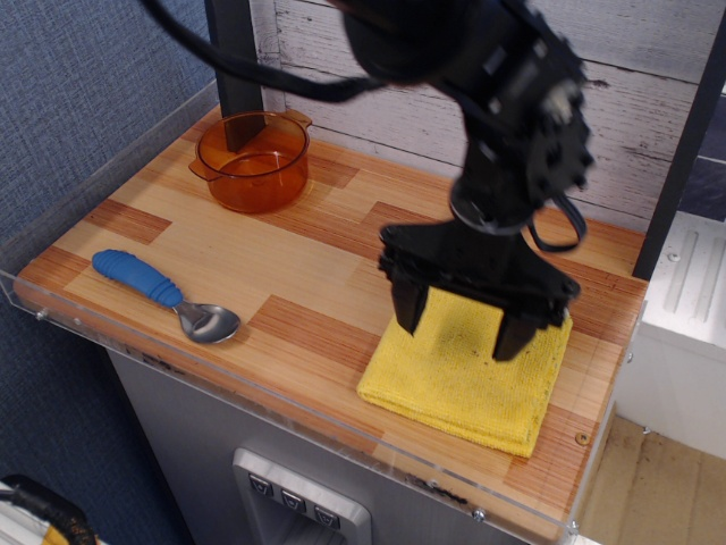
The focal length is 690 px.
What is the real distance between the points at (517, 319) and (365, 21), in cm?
21.1
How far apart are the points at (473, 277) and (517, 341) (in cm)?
4.8
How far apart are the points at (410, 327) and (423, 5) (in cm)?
23.6
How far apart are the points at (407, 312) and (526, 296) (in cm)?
6.8
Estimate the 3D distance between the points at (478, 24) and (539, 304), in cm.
19.1
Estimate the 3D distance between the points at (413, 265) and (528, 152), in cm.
11.3
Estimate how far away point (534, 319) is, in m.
0.345
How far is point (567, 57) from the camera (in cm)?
23.8
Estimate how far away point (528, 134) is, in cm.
25.6
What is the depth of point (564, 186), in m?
0.295
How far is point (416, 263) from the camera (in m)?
0.361
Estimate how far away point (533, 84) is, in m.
0.233
